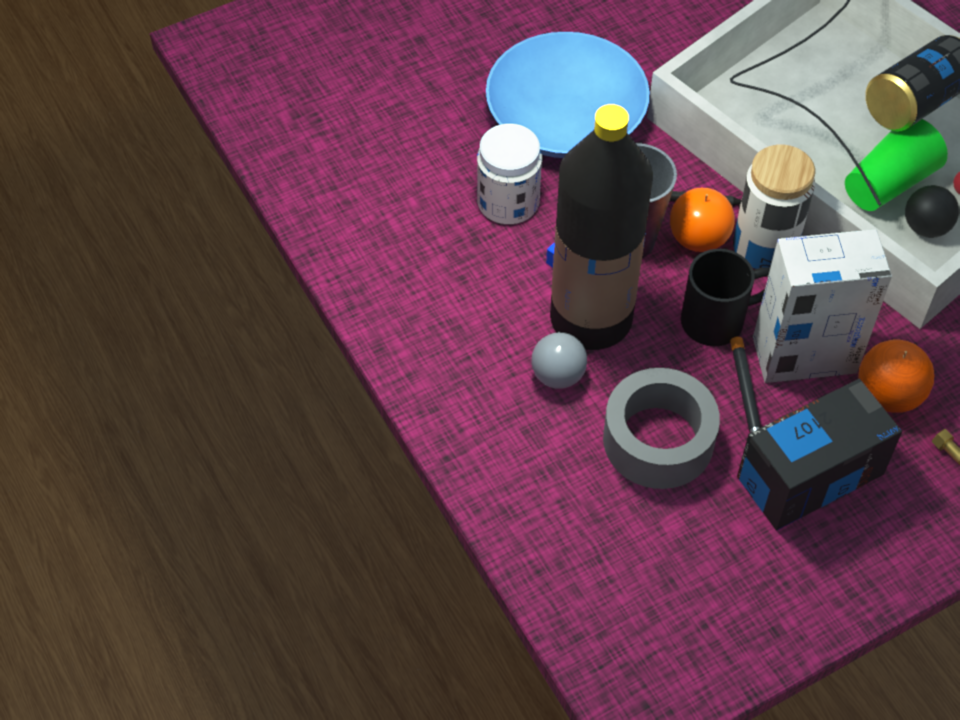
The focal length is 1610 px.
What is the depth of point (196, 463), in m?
2.623
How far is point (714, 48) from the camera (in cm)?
183.1
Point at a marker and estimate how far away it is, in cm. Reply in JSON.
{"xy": [745, 384], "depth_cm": 164.0}
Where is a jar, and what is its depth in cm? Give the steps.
Position in the image: (509, 174)
Edges: (509, 124), (509, 223)
Size in the image = 223 − 124 = 99 px
Actual size ≈ 10.9 cm
Distance from the camera = focal length × actual size ÷ size in the image = 1610 × 10.9 ÷ 99 = 177.3 cm
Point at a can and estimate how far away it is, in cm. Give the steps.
Position in the image: (916, 84)
Edges: (904, 59), (935, 109)
Size in the image = √((935 − 904)² + (109 − 59)²) = 59 px
Actual size ≈ 6.3 cm
Distance from the camera = focal length × actual size ÷ size in the image = 1610 × 6.3 ÷ 59 = 171.9 cm
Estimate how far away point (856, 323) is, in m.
1.582
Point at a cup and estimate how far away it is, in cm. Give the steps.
Position in the image: (897, 164)
Edges: (847, 193), (940, 134)
Size in the image = √((940 − 847)² + (193 − 134)²) = 110 px
Actual size ≈ 11.8 cm
Distance from the camera = focal length × actual size ÷ size in the image = 1610 × 11.8 ÷ 110 = 172.7 cm
